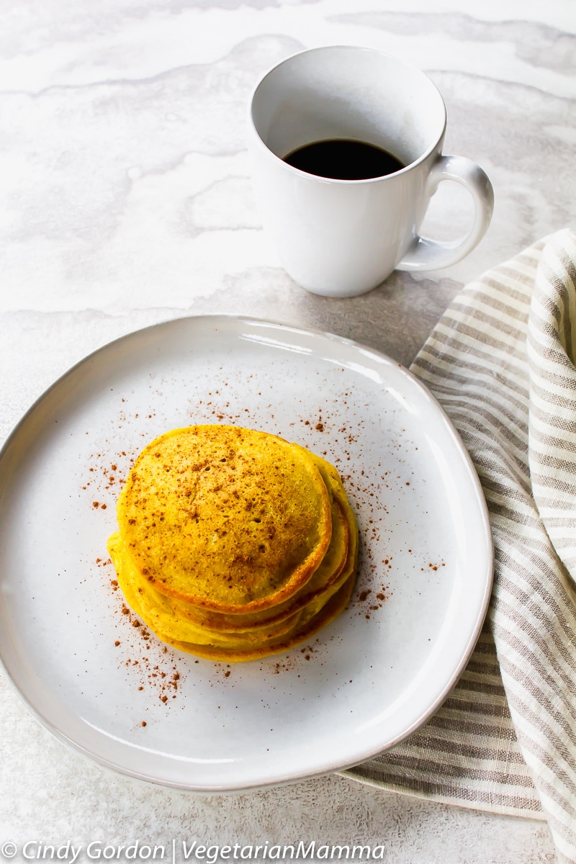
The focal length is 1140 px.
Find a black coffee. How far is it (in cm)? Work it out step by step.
Position in the image: (343, 160)
Edges: (284, 156), (404, 165)
Span in the image = sqrt((404 - 284)^2 + (165 - 156)^2) = 120 px
True span ≈ 6.1 cm
Depth = focal length * true span / span in the image = 1140 * 6.1 / 120 = 58.0 cm
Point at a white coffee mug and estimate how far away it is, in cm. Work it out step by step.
Position in the image: (356, 210)
Edges: (311, 49), (390, 272)
Span in the image = sqrt((390 - 311)^2 + (272 - 49)^2) = 237 px
True span ≈ 11.6 cm
Depth = focal length * true span / span in the image = 1140 * 11.6 / 237 = 55.8 cm
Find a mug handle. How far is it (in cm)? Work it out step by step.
Position in the image: (482, 216)
Edges: (429, 268), (475, 163)
Span in the image = sqrt((475 - 429)^2 + (268 - 163)^2) = 115 px
True span ≈ 5.5 cm
Depth = focal length * true span / span in the image = 1140 * 5.5 / 115 = 54.5 cm
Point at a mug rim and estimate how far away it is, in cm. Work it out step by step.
Position in the image: (336, 178)
Edges: (248, 106), (445, 125)
Span in the image = sqrt((445 - 248)^2 + (125 - 106)^2) = 198 px
True span ≈ 9.1 cm
Depth = focal length * true span / span in the image = 1140 * 9.1 / 198 = 52.4 cm
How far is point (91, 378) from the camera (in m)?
0.551
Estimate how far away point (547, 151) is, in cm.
67.1
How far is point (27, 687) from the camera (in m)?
0.479
